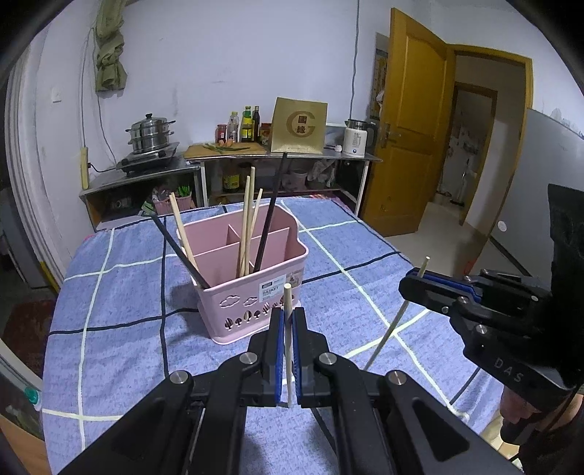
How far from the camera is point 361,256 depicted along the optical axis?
18.20 inches

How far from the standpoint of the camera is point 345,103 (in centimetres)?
141.1

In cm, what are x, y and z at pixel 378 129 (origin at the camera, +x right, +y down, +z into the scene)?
(58.8, -83.5, 122.6)

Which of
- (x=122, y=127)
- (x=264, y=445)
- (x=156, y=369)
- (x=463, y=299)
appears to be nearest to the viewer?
(x=463, y=299)

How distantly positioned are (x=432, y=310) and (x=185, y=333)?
30.1 cm

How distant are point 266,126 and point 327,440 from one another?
5.241 feet

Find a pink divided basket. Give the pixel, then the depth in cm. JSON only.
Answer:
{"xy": [234, 303], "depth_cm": 25.5}

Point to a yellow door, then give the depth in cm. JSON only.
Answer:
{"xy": [412, 128], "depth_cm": 129.3}

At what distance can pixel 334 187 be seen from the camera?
5.431 ft

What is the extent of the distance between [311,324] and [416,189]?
1.87m

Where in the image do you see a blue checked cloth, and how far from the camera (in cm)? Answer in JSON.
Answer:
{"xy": [120, 292], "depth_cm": 32.2}

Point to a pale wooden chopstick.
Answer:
[287, 296]

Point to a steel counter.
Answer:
[285, 155]

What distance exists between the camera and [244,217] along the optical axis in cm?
25.4

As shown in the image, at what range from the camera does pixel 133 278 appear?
0.35 m

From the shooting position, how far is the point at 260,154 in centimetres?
107.9

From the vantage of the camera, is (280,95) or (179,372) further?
(280,95)

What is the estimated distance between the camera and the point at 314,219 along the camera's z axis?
577 millimetres

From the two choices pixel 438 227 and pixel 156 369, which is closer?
pixel 156 369

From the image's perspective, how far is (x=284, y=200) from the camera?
0.63 metres

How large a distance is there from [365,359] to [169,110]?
165.4 cm

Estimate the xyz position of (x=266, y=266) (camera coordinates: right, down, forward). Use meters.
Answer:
(-0.033, 0.016, 0.319)

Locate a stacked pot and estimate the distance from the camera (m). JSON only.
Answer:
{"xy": [150, 135], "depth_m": 0.919}
